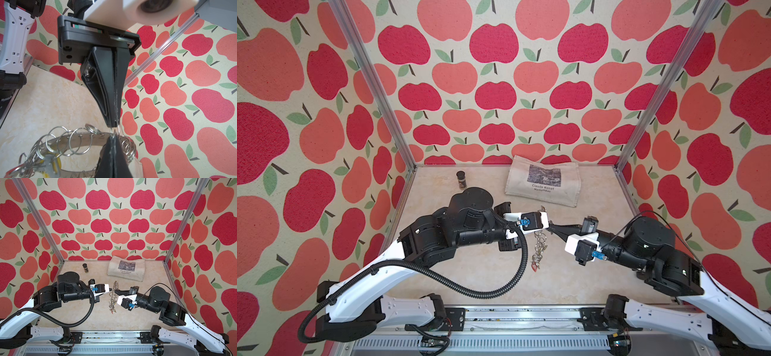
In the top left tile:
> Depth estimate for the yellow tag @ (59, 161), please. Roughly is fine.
About 10cm.
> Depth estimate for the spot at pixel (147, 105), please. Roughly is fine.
About 82cm.
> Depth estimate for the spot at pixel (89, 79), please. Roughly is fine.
About 13cm.
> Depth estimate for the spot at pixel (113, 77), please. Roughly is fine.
About 11cm.
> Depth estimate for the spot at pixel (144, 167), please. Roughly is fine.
About 69cm.
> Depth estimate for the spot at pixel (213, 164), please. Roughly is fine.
About 52cm.
